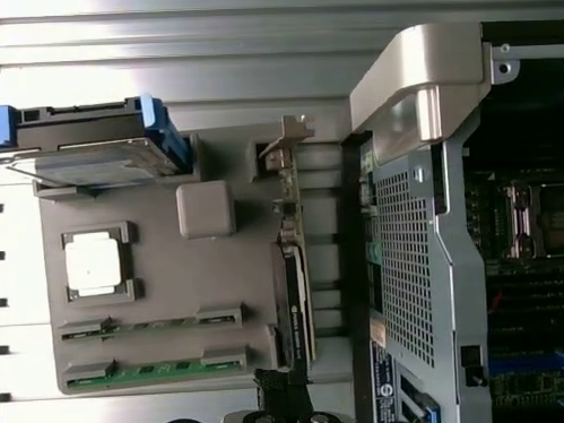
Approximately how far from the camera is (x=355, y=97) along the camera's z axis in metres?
0.320

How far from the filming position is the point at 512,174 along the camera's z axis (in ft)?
1.237

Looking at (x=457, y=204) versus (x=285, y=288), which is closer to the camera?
(x=457, y=204)

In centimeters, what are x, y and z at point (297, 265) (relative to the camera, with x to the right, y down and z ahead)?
(1.0, 3.6, 30.0)

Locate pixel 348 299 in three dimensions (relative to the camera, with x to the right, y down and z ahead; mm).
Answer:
(56, 74, 379)

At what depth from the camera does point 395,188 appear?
293mm

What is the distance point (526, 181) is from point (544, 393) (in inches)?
6.92

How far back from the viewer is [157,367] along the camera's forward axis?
1.162 ft

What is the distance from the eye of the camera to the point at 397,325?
0.300 metres

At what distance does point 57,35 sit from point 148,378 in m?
0.300

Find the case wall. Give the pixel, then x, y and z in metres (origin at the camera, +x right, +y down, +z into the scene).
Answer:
[408, 261], at (0.077, 0.031, 0.275)

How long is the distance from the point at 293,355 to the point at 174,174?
15.8 cm

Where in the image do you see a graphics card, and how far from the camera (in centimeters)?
(294, 272), 30.0 centimeters

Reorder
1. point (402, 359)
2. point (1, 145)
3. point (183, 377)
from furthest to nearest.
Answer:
point (183, 377), point (402, 359), point (1, 145)

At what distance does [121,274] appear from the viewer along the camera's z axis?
0.351 metres

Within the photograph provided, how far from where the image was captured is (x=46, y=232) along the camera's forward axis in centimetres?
36.2

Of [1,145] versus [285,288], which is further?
[285,288]

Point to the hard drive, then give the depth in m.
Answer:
[70, 147], 0.224 m

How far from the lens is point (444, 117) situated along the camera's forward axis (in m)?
0.223

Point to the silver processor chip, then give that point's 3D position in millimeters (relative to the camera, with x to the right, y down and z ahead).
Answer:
[94, 264], at (-151, 42, 349)

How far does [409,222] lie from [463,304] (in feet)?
0.217
